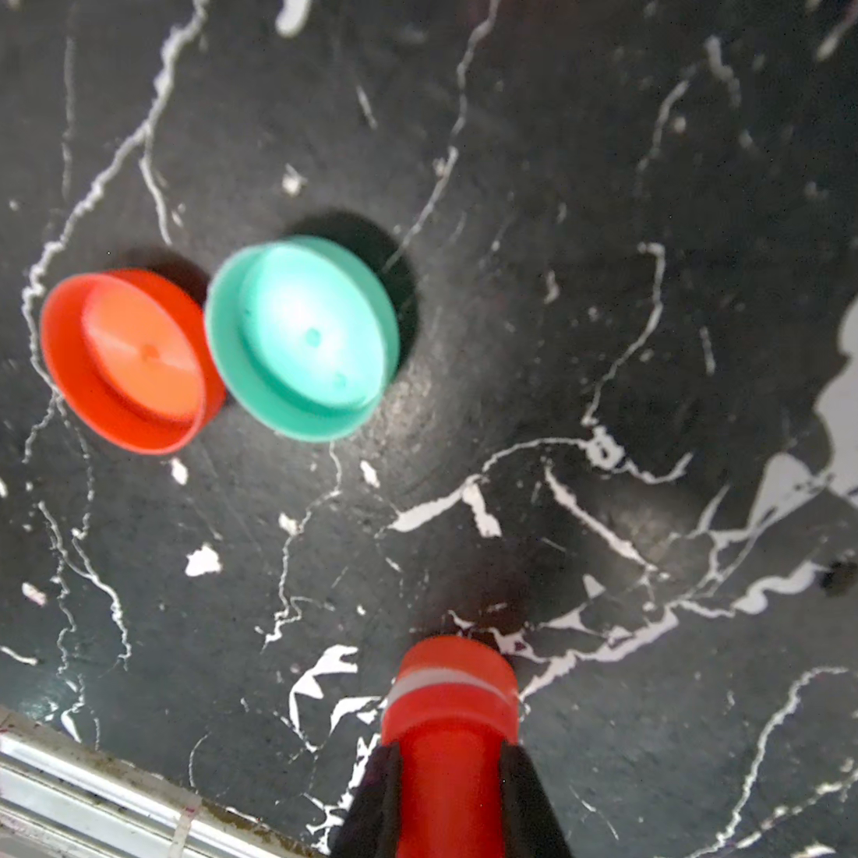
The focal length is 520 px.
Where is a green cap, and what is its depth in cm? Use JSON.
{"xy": [301, 319], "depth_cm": 7.5}
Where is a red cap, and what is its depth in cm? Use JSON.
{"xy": [129, 365], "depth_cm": 8.4}
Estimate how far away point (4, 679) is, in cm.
14.0
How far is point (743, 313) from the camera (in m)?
0.068
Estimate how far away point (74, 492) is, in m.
0.103
